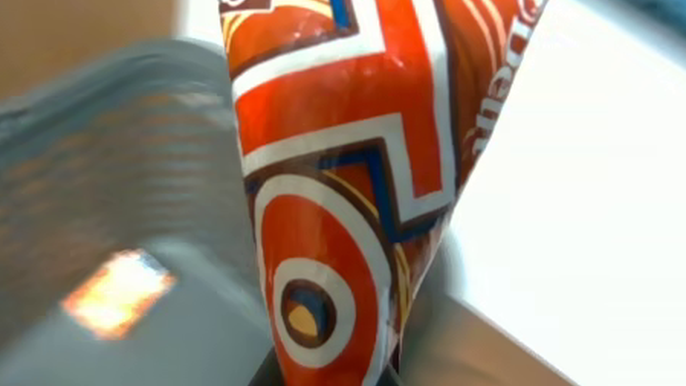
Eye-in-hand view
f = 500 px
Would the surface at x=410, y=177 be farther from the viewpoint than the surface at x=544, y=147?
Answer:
nope
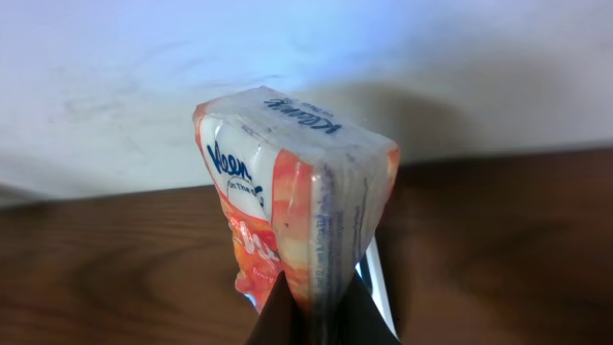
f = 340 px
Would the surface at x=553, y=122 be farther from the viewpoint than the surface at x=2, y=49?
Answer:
yep
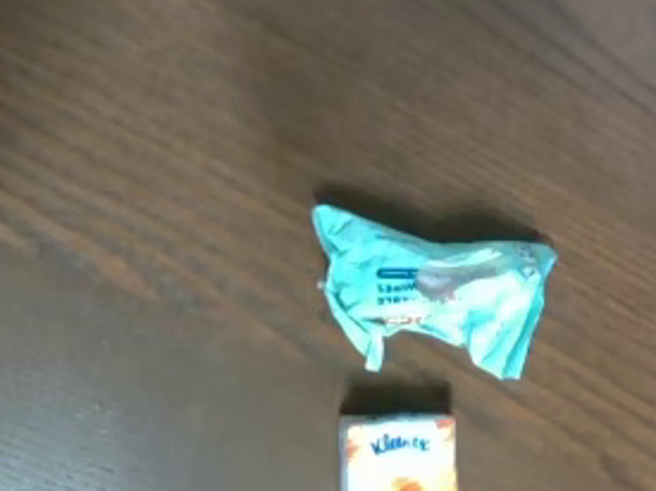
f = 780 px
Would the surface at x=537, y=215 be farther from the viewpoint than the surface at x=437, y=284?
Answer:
yep
